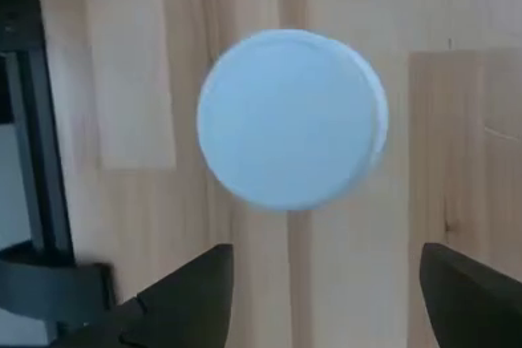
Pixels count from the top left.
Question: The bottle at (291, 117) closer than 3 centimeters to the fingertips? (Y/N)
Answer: N

